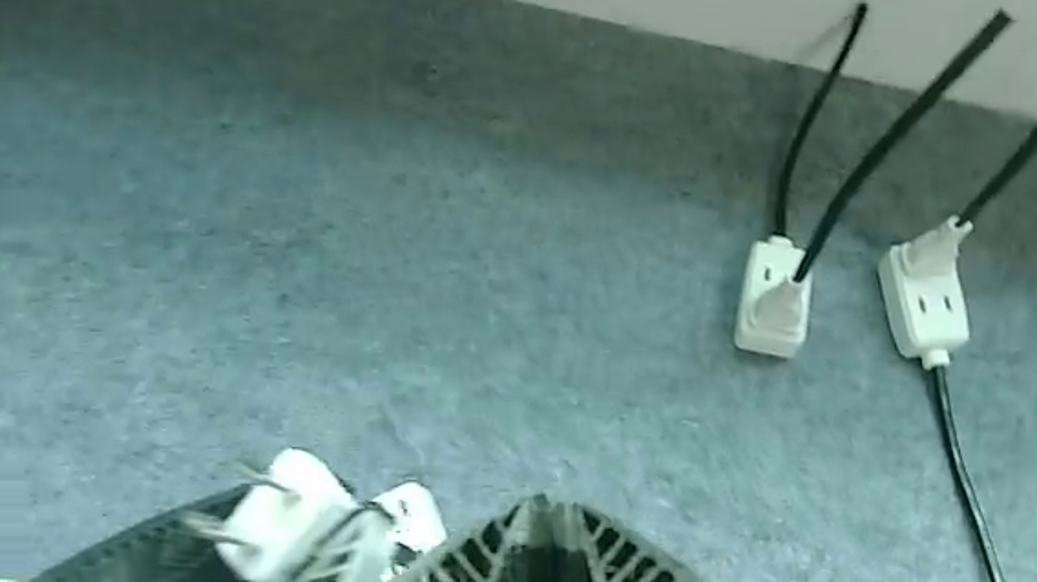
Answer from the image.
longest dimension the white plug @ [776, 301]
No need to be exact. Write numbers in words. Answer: Two inches.
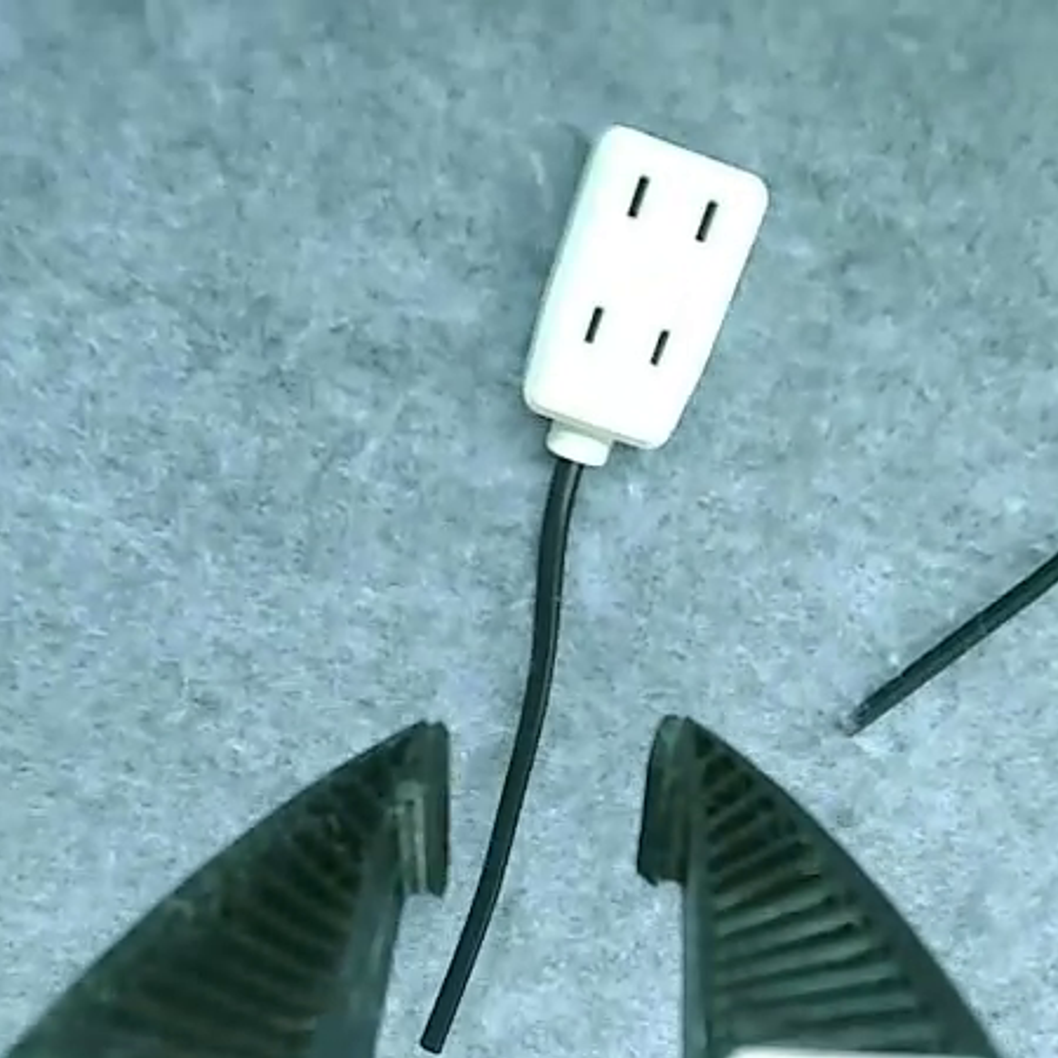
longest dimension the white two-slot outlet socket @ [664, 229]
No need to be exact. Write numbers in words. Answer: Two inches.
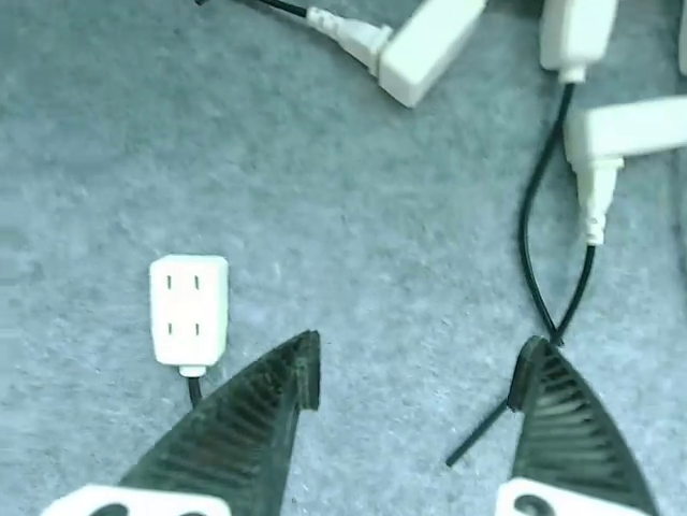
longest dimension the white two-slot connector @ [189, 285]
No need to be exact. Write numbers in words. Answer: Two inches.
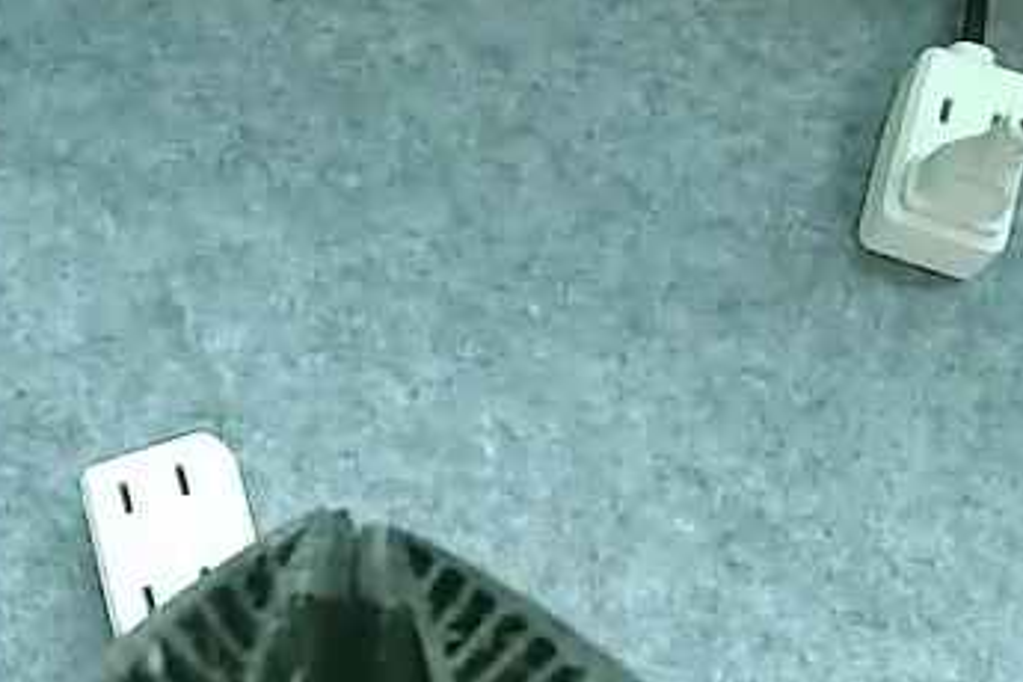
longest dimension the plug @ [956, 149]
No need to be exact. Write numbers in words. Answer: Two inches.
